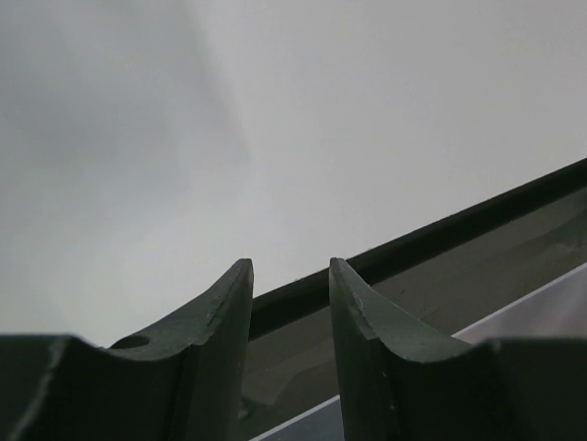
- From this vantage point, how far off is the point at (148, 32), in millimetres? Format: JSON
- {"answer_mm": 171}
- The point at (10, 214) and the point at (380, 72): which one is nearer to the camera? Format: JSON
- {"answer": "point at (10, 214)"}
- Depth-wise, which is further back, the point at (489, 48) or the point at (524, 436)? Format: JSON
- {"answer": "point at (489, 48)"}
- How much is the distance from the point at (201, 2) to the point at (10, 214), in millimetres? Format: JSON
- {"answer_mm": 133}
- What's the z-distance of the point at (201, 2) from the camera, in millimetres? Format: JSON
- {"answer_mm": 173}
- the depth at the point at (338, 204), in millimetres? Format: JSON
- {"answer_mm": 263}
